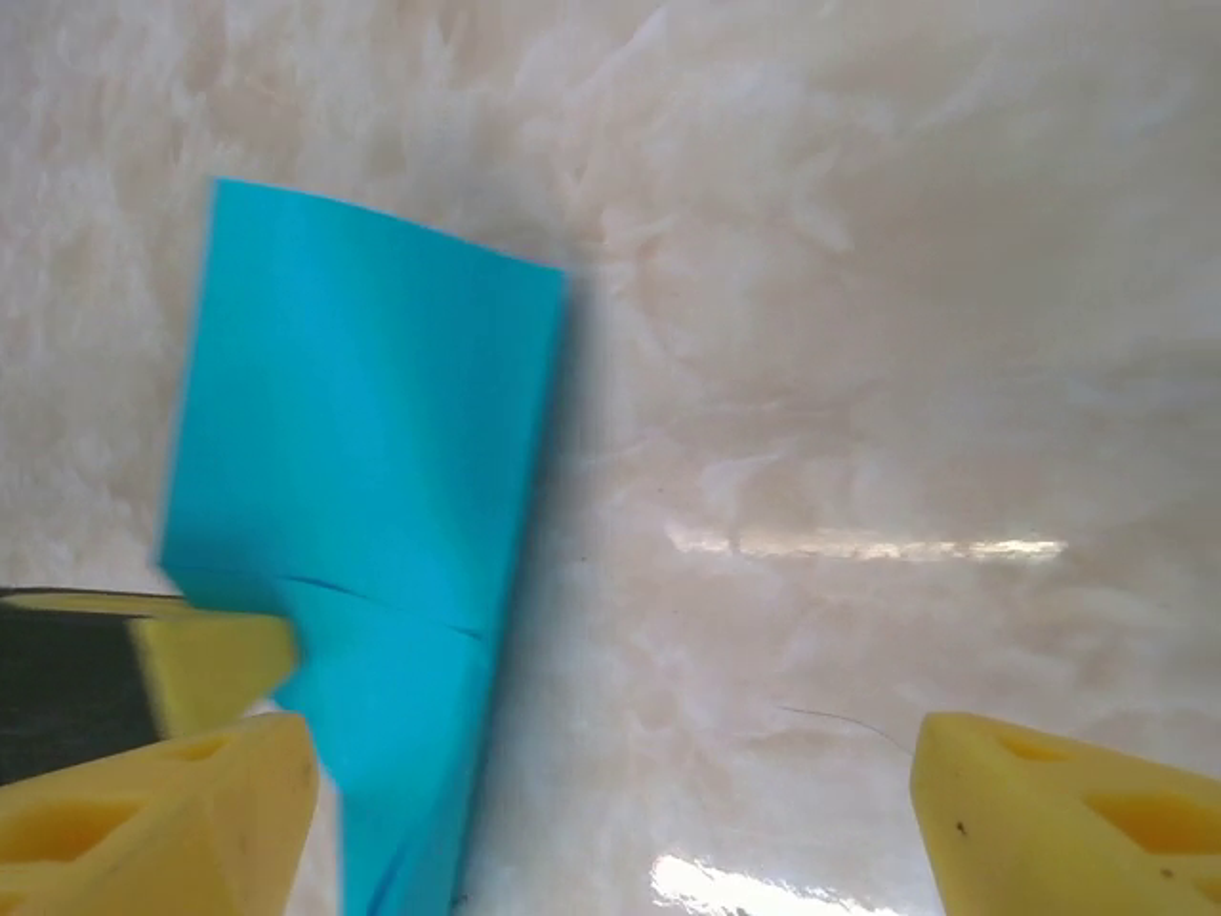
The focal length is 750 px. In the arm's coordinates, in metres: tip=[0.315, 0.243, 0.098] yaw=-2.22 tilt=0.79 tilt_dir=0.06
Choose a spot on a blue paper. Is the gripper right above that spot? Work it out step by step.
Blue paper: at (374, 357)
Spot straight below the gripper: (831, 661)
Error right in the picture ≈ -0.091 m
Error up in the picture ≈ 0.070 m
Picture right, in the arm's axes = (cos(yaw), sin(yaw)) = (cos(-2.22), sin(-2.22)) = (-0.605, -0.797)
Picture up, in the arm's axes = (-sin(yaw), cos(yaw)) = (0.797, -0.605)
Move = error right × picture right + error up × picture up = -0.091 × (-0.605, -0.797) + 0.070 × (0.797, -0.605) = (0.111, 0.030) m
Goal = tip + move = (0.315, 0.243) + (0.111, 0.030) = (0.426, 0.273) m
Distance to move = √(0.111² + 0.030²) = 0.115 m
Lined up (within 0.02 m)? 0.115 ≥ 0.02, so no
